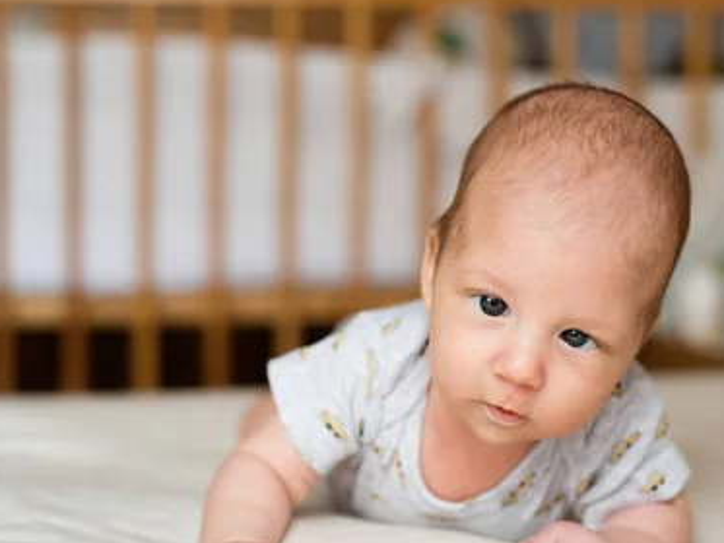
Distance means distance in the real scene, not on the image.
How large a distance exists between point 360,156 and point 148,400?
1039mm

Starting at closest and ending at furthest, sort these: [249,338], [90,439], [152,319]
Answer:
1. [90,439]
2. [152,319]
3. [249,338]

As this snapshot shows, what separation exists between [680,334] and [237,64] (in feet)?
2.97

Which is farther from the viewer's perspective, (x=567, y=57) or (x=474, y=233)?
(x=567, y=57)

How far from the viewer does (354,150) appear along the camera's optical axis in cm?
233

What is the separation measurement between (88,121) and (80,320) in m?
0.34

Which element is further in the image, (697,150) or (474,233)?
(697,150)

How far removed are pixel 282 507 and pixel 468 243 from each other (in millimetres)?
206

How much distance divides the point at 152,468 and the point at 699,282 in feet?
4.69

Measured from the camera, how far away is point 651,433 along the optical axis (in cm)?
84

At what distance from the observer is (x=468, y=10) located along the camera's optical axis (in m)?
3.09

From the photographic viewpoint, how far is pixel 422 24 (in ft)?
8.10

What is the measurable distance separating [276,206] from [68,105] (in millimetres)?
386

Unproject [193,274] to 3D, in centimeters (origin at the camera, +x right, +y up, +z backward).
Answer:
(-29, 0, -231)

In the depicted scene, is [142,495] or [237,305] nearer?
[142,495]

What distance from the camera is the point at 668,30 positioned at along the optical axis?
3335mm

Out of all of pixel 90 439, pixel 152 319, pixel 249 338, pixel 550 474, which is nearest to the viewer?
pixel 550 474

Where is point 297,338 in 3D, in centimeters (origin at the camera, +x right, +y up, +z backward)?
(-12, -12, -243)

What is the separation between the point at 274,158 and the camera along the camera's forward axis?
2.35 metres

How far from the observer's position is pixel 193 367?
319 cm

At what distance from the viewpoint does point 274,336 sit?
315 cm

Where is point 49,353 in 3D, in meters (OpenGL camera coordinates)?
(-0.71, -0.19, -3.11)

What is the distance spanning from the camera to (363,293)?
7.67ft
